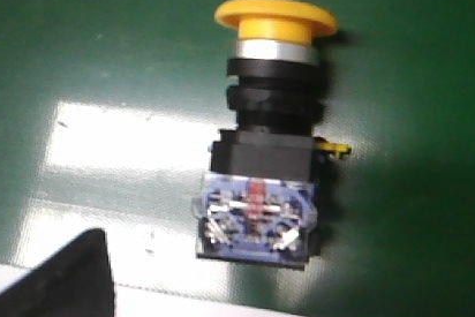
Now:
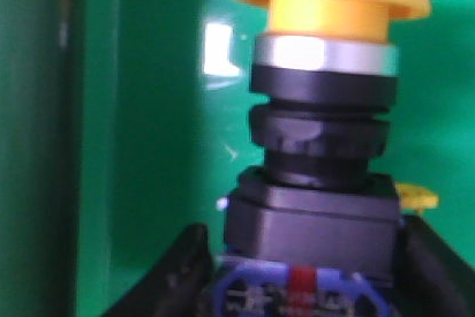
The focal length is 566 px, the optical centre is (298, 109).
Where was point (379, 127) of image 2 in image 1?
moved
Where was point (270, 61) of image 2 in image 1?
moved
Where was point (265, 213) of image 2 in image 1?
moved
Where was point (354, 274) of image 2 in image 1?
moved
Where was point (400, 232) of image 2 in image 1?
on the gripper
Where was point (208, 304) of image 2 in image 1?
on the gripper
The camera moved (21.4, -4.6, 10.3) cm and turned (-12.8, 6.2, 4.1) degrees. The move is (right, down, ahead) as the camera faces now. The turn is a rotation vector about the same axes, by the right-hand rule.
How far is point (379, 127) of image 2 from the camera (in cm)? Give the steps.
Same point in image 1: it moved, so can't triangulate
Estimated depth ≈ 9.6 cm
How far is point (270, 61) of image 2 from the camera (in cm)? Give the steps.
Same point in image 1: it moved, so can't triangulate
Estimated depth ≈ 9.5 cm
